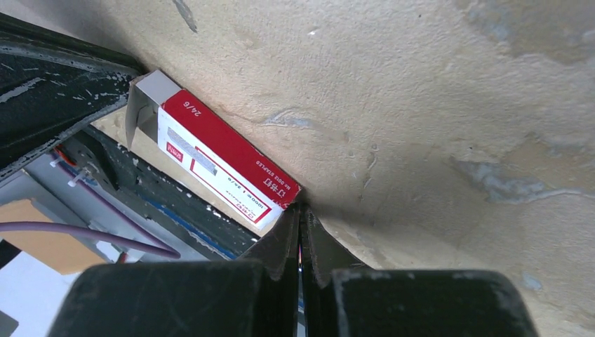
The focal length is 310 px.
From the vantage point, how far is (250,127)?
0.127m

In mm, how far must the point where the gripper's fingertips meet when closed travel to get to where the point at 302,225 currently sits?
35

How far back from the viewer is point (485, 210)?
0.305 ft

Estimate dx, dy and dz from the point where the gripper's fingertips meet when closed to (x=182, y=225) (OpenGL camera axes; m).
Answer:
(-0.105, -0.020, -0.119)

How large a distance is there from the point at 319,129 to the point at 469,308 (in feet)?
0.269

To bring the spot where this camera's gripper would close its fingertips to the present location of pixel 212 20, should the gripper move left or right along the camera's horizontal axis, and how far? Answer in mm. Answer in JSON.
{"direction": "left", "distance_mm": 27}

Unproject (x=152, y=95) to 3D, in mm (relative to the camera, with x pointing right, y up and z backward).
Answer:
(-63, 32, -127)

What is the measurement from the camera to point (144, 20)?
11.5 centimetres

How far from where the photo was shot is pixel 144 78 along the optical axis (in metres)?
0.129

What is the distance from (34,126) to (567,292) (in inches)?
7.96

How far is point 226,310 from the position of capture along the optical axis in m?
0.030

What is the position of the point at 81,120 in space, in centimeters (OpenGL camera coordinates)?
(-9.4, 2.2, -12.8)

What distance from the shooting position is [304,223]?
114mm

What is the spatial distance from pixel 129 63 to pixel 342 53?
0.100 meters

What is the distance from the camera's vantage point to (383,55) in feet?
0.250

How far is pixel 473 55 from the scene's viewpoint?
6.6 centimetres

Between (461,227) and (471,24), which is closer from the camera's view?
(471,24)

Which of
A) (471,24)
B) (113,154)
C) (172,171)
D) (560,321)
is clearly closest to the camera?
(471,24)

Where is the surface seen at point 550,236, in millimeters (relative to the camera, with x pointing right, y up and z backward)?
(72, -19, -87)

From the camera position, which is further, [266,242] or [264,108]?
[264,108]

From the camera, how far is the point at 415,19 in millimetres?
67

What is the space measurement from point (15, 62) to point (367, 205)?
135 millimetres

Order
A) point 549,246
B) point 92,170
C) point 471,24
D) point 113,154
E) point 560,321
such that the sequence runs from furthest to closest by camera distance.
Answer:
point 92,170
point 113,154
point 560,321
point 549,246
point 471,24

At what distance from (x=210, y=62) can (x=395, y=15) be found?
70 millimetres

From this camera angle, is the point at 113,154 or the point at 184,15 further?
the point at 113,154

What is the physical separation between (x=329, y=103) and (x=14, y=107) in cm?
11.6

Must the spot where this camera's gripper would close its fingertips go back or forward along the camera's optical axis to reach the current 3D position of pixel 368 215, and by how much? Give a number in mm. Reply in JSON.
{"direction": "back", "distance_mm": 22}
